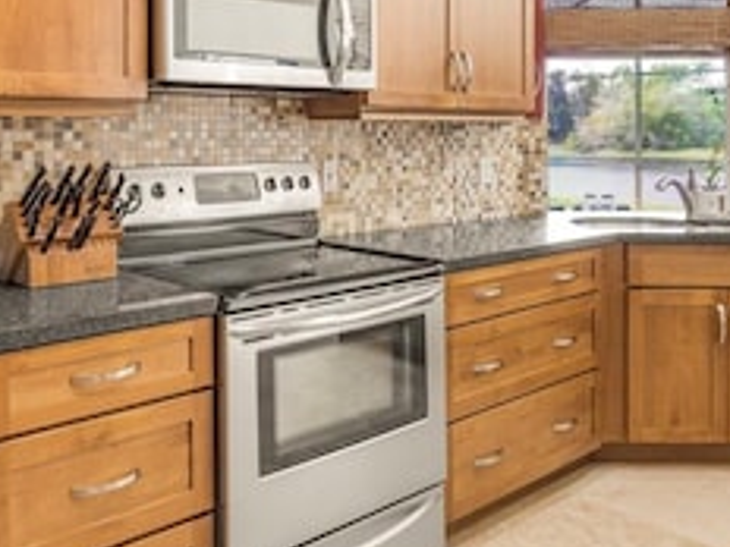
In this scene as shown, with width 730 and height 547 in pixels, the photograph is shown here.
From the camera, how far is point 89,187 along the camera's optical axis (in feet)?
7.57

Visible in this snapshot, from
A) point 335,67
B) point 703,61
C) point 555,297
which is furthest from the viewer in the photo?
point 703,61

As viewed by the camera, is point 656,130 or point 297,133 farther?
point 656,130

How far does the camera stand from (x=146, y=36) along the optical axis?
2152mm

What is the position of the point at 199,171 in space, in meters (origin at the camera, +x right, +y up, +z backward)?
(-0.48, 0.31, -2.59)

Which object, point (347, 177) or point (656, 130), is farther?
point (656, 130)

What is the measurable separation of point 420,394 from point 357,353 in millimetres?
288

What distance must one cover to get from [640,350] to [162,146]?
72.4 inches

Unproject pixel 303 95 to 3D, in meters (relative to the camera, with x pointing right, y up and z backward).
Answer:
(-0.20, 0.58, -2.80)

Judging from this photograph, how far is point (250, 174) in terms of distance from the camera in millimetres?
2709

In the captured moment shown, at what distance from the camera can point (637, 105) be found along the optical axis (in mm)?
3739

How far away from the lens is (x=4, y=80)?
192cm

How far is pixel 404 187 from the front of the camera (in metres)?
3.27

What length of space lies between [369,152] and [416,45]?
45cm

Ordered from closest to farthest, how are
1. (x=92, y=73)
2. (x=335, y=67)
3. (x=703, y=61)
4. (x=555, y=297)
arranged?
1. (x=92, y=73)
2. (x=335, y=67)
3. (x=555, y=297)
4. (x=703, y=61)

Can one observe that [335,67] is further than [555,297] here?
No

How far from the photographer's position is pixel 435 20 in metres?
2.90

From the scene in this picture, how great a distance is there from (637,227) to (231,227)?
1554 millimetres

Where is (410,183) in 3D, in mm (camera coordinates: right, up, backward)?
(172, 351, -3290)

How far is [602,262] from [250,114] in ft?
4.44

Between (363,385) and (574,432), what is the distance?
1118 millimetres

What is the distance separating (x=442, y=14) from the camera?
2.92 m

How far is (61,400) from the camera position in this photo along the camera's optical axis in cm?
181
